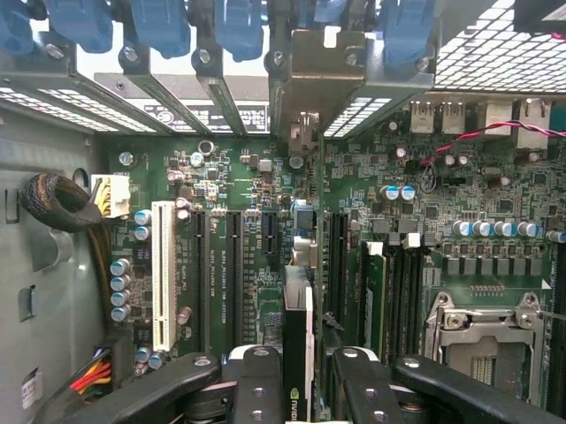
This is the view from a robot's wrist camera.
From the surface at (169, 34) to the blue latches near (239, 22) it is 1.8cm.
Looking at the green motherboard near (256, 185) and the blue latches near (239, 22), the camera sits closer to the blue latches.
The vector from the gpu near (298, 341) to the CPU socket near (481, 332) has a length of 14.5cm.
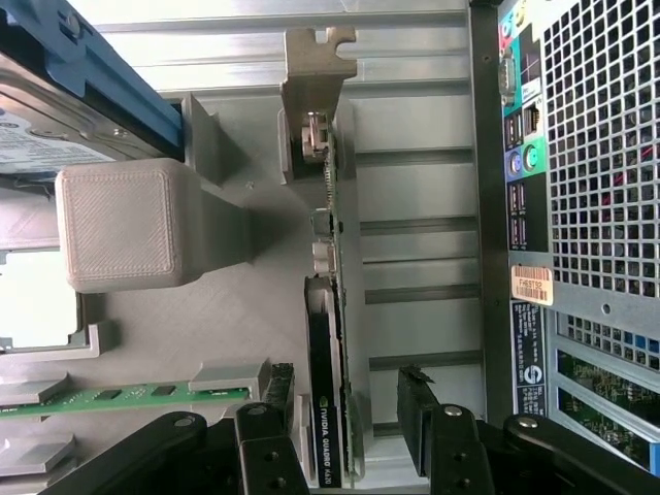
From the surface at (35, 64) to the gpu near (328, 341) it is 12.0cm.
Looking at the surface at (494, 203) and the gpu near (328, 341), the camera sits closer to the gpu near (328, 341).
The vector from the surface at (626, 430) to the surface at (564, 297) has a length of 5.8cm.
